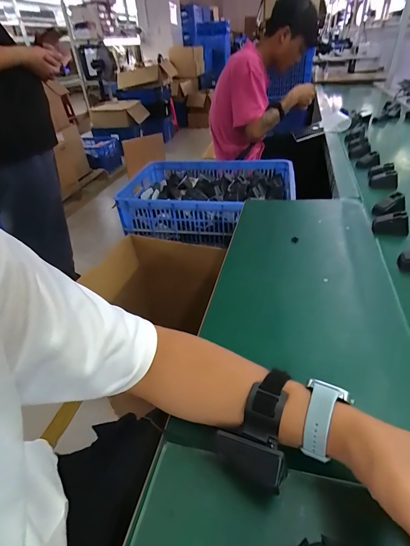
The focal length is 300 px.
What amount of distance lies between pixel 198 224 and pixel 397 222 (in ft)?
1.84

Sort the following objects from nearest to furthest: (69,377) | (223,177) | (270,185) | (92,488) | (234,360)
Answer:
1. (69,377)
2. (234,360)
3. (92,488)
4. (270,185)
5. (223,177)

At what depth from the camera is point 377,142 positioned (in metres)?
1.75

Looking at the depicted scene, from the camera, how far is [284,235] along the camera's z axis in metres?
0.66

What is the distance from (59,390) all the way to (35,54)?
46.99 inches

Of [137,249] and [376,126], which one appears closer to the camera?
[137,249]

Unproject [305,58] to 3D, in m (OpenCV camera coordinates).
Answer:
(0.727, -1.547, 2.161)

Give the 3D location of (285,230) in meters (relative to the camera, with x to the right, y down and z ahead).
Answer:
(0.181, -0.096, 0.676)

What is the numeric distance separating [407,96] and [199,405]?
7.251 ft

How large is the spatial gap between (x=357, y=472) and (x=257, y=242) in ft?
1.66

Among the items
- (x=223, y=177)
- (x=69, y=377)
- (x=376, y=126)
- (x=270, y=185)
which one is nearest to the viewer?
(x=69, y=377)

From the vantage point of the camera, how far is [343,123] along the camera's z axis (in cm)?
127.3

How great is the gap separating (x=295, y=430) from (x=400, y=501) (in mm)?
91

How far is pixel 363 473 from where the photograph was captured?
23.6 centimetres

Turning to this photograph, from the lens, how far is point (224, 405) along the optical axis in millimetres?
314

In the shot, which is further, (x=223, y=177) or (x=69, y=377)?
(x=223, y=177)

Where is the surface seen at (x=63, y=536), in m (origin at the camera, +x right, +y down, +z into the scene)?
(-0.161, 0.301, 0.342)

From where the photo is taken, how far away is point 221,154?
152.3cm

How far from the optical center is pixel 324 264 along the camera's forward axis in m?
0.59

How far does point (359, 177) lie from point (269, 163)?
329mm

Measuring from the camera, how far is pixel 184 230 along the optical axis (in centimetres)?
101.2

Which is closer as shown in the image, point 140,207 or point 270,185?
point 140,207

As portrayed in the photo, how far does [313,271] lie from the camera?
23.45 inches
